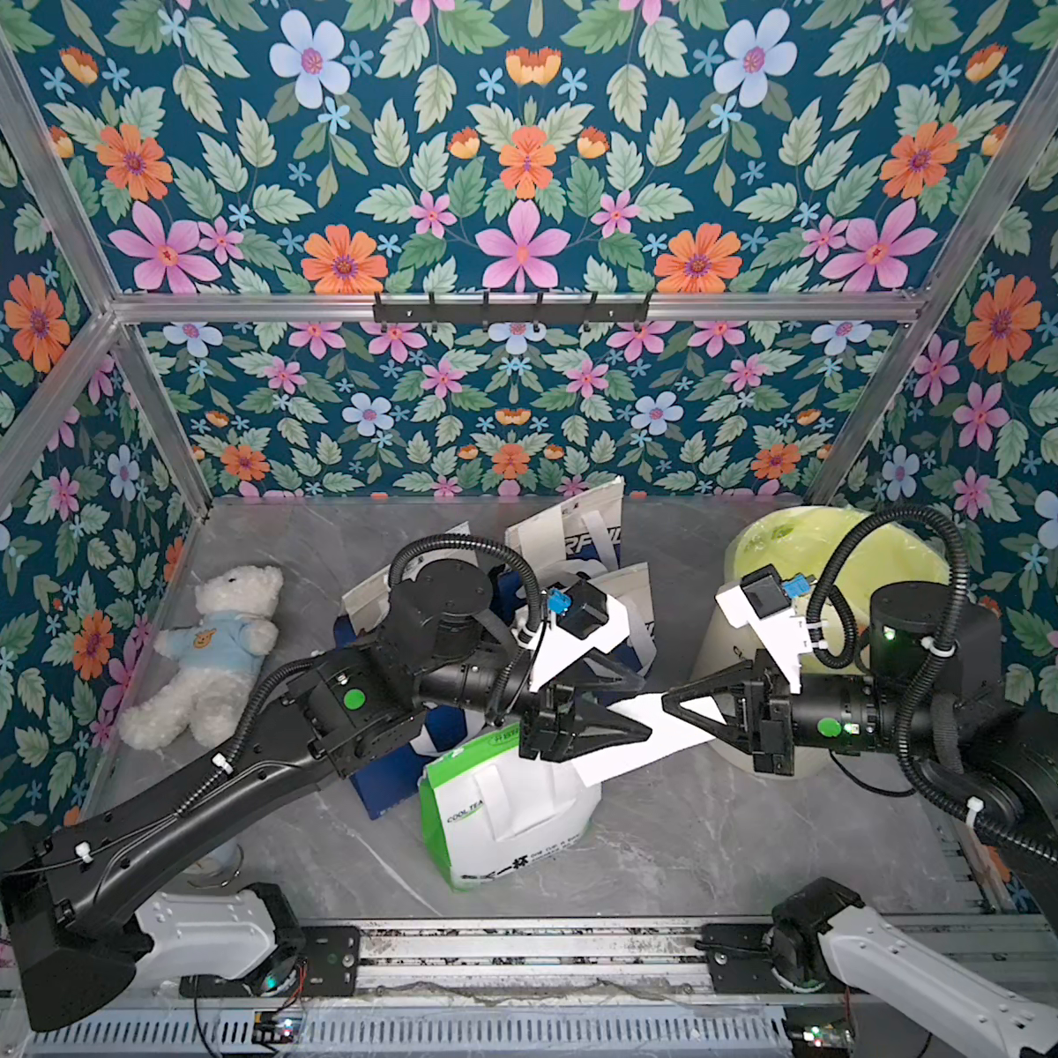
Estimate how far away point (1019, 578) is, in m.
0.823
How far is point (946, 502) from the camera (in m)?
0.943
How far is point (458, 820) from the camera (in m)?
0.689
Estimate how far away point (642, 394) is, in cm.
109.4
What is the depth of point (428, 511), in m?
1.224
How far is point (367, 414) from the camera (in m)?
1.118
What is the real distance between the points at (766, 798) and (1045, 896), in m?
0.497
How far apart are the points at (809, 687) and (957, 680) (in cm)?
9.6
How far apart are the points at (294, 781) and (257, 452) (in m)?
0.866
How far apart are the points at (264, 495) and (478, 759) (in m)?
0.800
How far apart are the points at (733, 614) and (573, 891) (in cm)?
49.0
